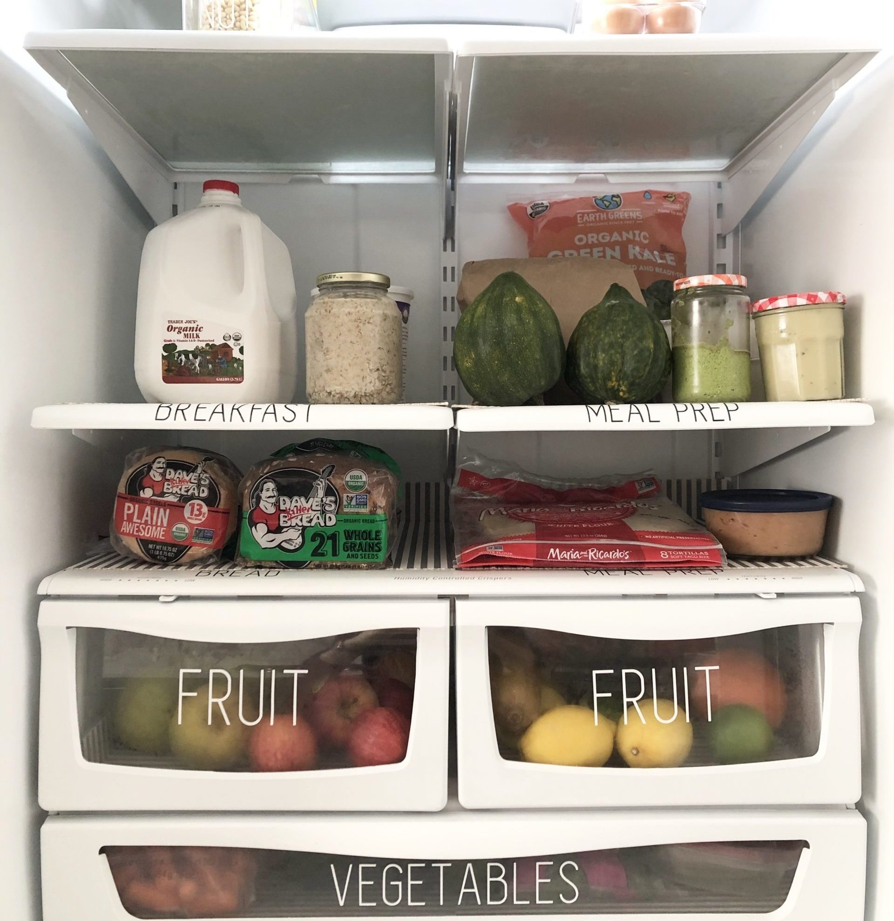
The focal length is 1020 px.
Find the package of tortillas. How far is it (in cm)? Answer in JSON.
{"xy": [572, 523], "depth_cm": 111.5}
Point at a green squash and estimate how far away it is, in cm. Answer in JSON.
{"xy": [508, 344], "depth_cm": 103.5}
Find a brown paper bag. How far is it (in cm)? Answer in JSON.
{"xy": [556, 290], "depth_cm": 118.4}
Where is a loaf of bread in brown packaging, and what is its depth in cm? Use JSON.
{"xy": [320, 507], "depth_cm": 106.7}
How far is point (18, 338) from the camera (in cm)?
101.9
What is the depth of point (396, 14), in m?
1.256
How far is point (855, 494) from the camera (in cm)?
106.6
